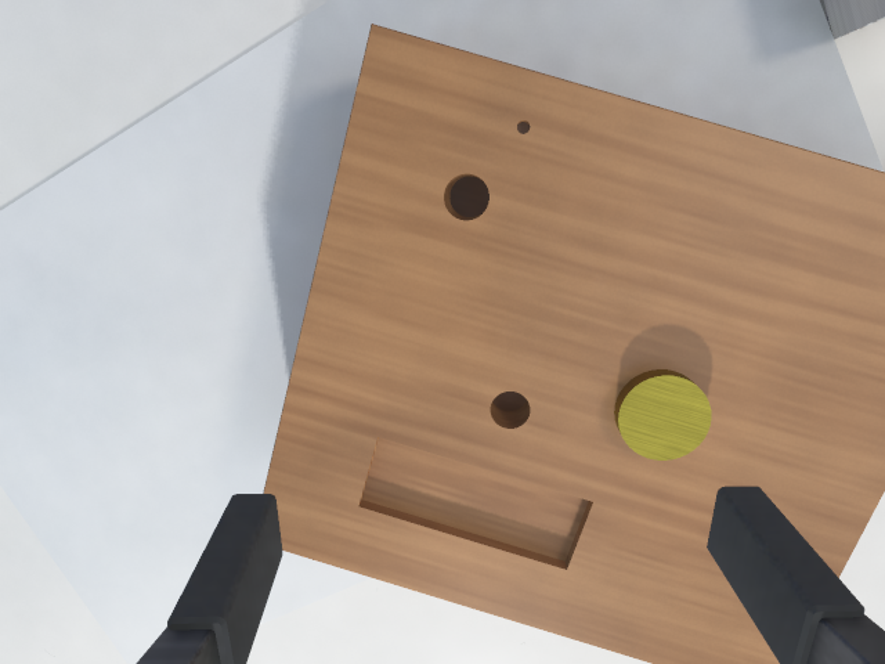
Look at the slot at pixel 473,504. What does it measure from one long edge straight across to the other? about 1.1 inches
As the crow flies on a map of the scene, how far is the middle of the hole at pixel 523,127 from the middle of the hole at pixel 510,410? about 3.7 inches
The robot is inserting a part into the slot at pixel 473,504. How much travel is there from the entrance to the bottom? about 0.2 inches
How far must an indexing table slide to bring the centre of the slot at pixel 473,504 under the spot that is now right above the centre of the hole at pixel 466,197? about 4.3 inches
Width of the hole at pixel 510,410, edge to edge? about 0.5 inches
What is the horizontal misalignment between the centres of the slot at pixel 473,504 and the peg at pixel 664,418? about 2.9 inches
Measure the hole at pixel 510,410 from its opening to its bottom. about 0.7 inches
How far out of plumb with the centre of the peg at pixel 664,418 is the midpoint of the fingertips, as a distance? about 2.3 inches
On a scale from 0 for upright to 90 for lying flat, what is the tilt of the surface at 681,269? about 90 deg
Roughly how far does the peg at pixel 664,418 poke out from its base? about 0.3 inches
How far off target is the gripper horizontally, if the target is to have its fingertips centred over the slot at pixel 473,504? about 2.3 inches
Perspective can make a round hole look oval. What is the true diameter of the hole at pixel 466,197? about 0.6 inches
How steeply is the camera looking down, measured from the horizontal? about 76 deg
